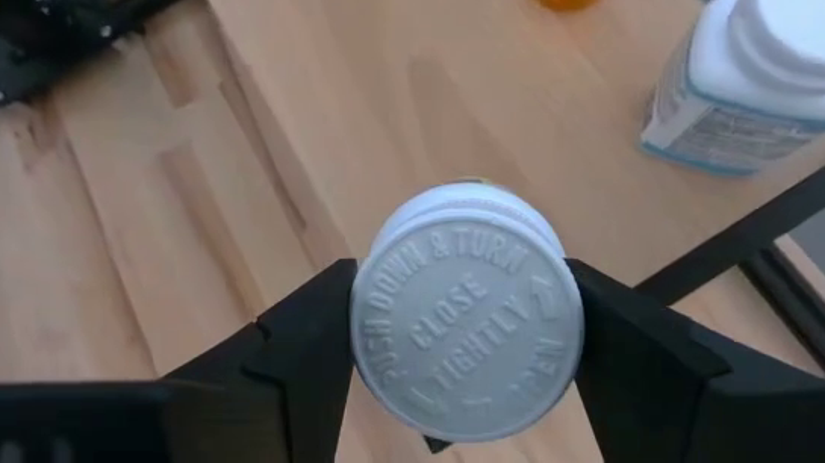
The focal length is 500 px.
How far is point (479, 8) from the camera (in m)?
0.240
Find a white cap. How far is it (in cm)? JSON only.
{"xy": [468, 318], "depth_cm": 8.8}
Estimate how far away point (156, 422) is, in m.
0.036
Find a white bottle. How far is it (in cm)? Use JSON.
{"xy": [780, 56], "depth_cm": 13.3}
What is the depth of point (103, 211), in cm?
40.1
